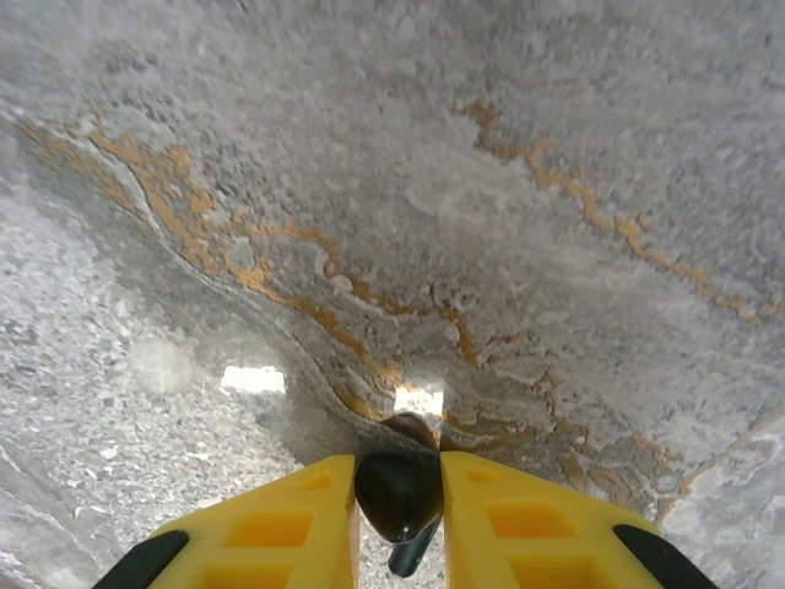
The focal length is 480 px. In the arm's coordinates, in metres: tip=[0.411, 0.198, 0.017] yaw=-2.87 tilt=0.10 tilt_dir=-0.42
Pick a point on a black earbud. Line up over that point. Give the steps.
Black earbud: at (395, 491)
Where the gripper would land: (399, 476)
Offset right in the picture ≈ 0.000 m
Offset up in the picture ≈ 0.003 m
Picture right, in the arm's axes = (cos(yaw), sin(yaw)) = (cos(-2.87), sin(-2.87)) = (-0.963, -0.268)
Picture up, in the arm's axes = (-sin(yaw), cos(yaw)) = (0.268, -0.963)
Move = offset right · picture right + offset up · picture up = 0.000 · (-0.963, -0.268) + 0.003 · (0.268, -0.963) = (0.001, -0.003) m
Target = tip + move = (0.411, 0.198) + (0.001, -0.003) = (0.412, 0.195) m
Distance to move = √(0.001² + (-0.003)²) = 0.003 m
Lined up before the move (within 0.02 m)? 0.003 < 0.02, so yes
